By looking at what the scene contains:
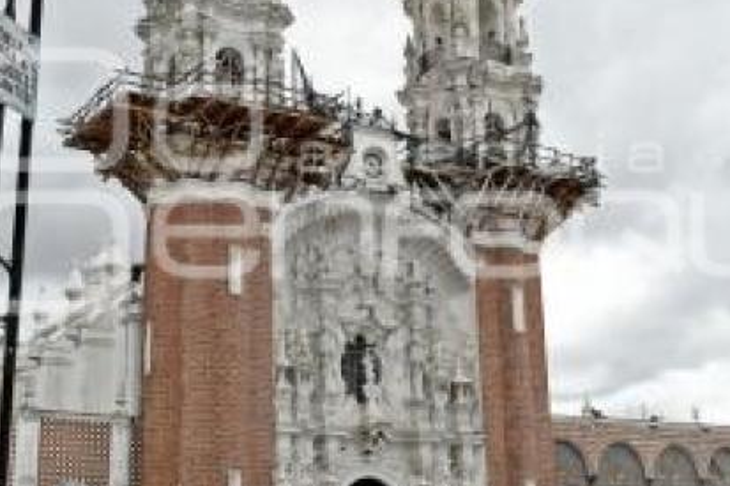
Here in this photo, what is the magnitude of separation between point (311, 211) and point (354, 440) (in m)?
5.34

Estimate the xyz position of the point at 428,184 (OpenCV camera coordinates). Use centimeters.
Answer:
(159, -148, 2977)

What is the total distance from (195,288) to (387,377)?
571 cm

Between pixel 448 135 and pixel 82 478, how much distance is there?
532 inches

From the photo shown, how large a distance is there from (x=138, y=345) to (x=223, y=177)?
14.7 ft

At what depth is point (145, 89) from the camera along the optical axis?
987 inches

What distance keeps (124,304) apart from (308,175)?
5.22m

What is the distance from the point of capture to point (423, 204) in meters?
29.5

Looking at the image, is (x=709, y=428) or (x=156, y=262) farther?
(x=709, y=428)

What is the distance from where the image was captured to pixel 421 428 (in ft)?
91.2

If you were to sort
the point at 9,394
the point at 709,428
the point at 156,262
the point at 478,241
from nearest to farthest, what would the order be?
1. the point at 9,394
2. the point at 156,262
3. the point at 478,241
4. the point at 709,428

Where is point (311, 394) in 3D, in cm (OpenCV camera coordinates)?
(-120, 340, 2675)

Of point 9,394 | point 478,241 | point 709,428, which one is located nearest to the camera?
point 9,394

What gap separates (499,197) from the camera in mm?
29618

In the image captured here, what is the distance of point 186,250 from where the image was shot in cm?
2490

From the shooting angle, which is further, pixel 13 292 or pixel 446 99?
pixel 446 99

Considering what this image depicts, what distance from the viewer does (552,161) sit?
98.2 ft

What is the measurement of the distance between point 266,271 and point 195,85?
4.30 metres

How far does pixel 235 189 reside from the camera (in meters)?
25.3

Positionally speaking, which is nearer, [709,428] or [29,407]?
[29,407]

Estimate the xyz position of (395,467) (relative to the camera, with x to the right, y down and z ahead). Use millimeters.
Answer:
(682, 5144, 27546)

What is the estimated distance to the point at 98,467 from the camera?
25.4m

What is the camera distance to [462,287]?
96.3ft
